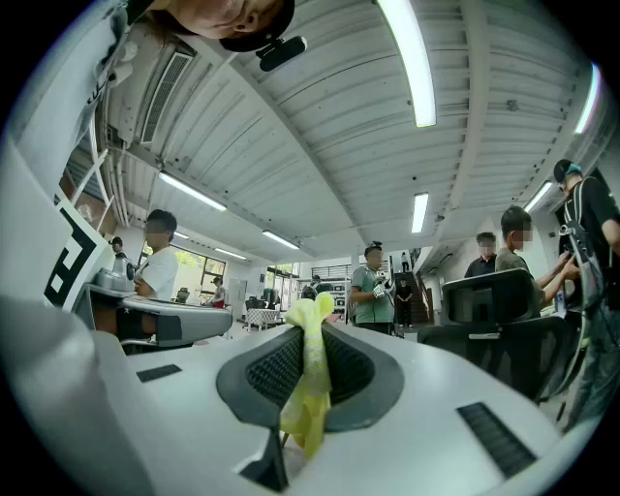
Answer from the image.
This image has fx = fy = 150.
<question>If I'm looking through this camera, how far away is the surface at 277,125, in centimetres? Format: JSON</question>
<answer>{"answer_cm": 129.7}</answer>
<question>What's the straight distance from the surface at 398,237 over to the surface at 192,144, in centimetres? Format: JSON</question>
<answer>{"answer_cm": 507.0}</answer>
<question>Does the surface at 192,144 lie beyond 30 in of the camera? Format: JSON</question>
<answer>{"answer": true}</answer>
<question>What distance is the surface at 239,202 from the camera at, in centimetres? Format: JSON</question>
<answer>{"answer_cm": 291.0}</answer>
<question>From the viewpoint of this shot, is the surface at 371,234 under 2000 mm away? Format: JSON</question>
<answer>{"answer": false}</answer>
